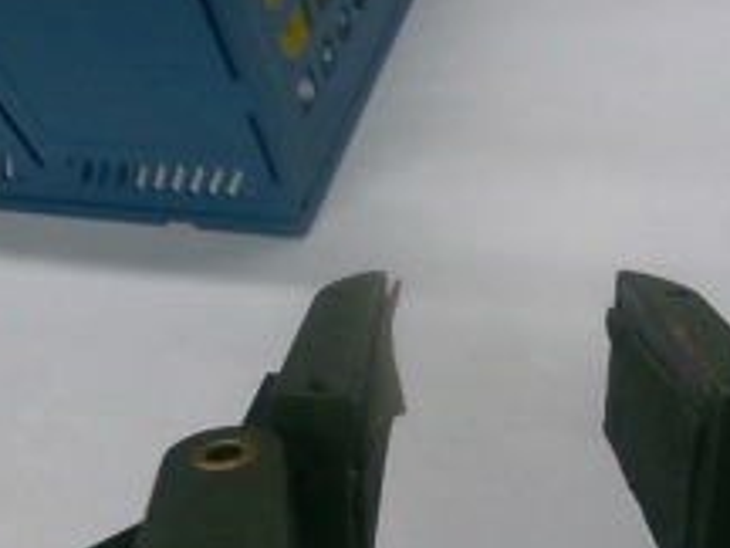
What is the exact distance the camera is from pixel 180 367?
21.1 cm

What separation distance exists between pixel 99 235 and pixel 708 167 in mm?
195

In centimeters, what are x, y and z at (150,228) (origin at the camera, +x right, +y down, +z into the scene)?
(-6.9, -1.5, 24.8)

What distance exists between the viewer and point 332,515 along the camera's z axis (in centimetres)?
7.5

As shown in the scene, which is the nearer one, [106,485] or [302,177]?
[106,485]

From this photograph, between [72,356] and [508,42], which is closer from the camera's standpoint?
[72,356]

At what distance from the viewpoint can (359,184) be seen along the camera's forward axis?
240 mm

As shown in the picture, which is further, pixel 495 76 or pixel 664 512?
pixel 495 76

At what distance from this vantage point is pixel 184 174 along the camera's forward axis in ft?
0.731

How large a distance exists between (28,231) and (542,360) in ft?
0.584

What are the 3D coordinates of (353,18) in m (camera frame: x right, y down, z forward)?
(-0.003, -0.086, 0.250)

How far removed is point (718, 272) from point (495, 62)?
11.8 centimetres

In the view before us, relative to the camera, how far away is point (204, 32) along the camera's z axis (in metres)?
0.179

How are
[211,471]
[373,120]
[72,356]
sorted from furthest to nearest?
[373,120], [72,356], [211,471]

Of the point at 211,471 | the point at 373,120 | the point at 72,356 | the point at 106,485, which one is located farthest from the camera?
the point at 373,120

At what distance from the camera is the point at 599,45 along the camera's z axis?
0.861 feet

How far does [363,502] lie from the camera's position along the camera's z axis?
7.6 centimetres

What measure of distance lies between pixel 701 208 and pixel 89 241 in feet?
0.631

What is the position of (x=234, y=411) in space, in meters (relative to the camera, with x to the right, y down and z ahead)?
(-0.034, 0.036, 0.197)

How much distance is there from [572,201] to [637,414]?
139mm

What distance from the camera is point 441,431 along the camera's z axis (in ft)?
0.591

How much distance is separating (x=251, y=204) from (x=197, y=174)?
0.69 inches

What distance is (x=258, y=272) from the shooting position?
22.6 centimetres
